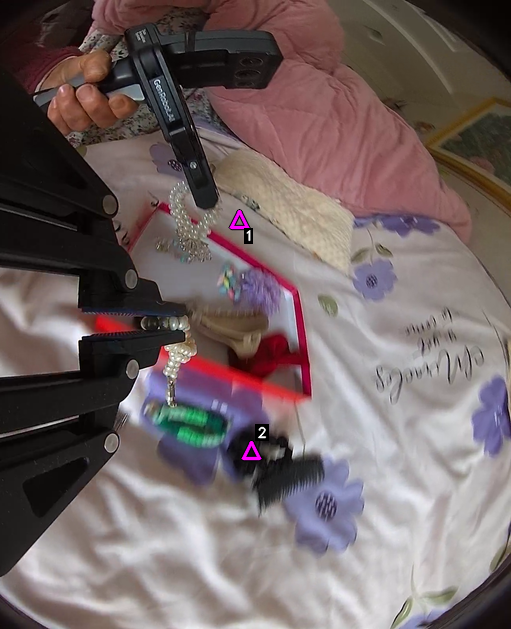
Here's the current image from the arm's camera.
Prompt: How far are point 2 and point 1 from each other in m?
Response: 0.43

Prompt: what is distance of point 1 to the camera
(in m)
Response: 0.48

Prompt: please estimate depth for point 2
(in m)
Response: 0.24

